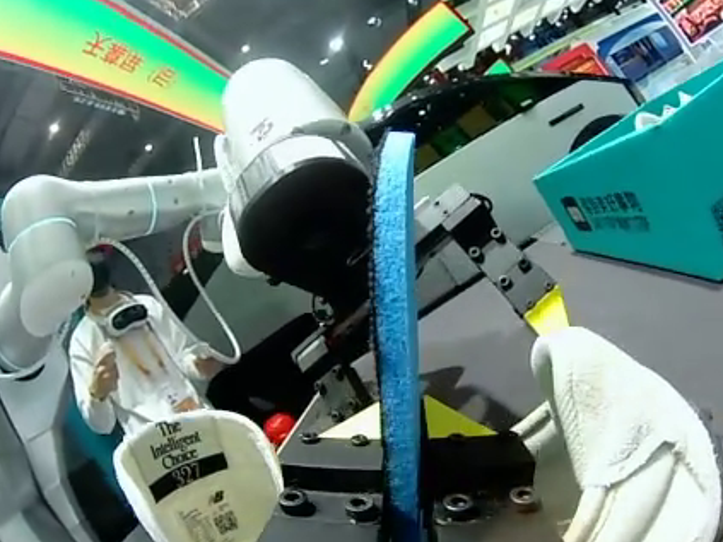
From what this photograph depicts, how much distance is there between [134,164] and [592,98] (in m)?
6.929

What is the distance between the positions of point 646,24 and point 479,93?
6.184m

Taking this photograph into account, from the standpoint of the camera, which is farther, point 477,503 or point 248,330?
point 248,330

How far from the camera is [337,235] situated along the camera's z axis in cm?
18.0

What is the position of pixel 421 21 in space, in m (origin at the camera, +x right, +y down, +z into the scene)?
(0.946, -4.570, 5.437)

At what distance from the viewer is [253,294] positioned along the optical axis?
9.167 ft

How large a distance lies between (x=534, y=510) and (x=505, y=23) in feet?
26.240

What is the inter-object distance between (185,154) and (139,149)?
0.985 metres

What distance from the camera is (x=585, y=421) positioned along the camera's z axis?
0.068 meters

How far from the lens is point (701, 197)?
0.570 ft

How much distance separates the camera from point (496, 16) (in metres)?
5.618

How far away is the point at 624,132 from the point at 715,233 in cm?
42.0

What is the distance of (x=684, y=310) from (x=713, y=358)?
0.241ft

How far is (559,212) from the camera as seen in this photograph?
19.18 inches

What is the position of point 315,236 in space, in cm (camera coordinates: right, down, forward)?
(-2.3, -1.7, 17.5)

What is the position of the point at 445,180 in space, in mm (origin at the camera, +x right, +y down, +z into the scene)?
(569, -630, 2407)

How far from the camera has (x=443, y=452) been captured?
0.077 metres

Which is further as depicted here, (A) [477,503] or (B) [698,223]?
(B) [698,223]

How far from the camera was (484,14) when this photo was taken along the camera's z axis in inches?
222.26

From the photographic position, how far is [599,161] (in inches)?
11.30

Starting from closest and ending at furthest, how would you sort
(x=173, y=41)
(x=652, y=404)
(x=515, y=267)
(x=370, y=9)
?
1. (x=652, y=404)
2. (x=515, y=267)
3. (x=173, y=41)
4. (x=370, y=9)

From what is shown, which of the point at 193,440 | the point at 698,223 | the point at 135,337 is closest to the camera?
the point at 193,440

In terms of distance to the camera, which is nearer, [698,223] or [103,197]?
[698,223]
